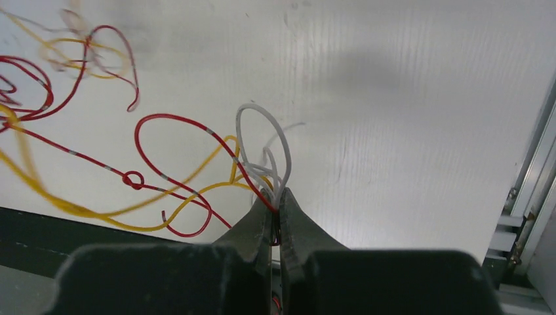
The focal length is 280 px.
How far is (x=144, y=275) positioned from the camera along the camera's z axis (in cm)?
3.1

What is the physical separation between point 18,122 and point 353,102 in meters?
0.40

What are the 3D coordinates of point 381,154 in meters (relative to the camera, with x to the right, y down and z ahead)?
(0.089, -0.005, 0.245)

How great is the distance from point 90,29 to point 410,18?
28.7 cm

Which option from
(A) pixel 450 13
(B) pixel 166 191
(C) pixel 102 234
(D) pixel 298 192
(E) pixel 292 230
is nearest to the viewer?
(E) pixel 292 230

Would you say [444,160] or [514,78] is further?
[444,160]

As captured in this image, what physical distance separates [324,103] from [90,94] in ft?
0.82

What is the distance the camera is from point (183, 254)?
0.108ft

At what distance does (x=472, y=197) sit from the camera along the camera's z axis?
9.39 inches

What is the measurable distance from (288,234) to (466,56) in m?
0.20

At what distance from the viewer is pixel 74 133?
0.33m

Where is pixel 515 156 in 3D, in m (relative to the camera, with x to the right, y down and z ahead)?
(0.185, -0.003, 0.218)

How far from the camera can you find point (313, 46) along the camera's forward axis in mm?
225

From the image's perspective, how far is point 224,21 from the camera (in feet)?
0.78

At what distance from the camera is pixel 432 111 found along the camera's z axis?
0.22 metres

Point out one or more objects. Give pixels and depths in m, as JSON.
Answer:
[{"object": "rail", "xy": [524, 197], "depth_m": 0.240}]

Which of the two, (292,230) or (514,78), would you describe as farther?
(514,78)

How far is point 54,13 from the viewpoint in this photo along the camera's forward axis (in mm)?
276
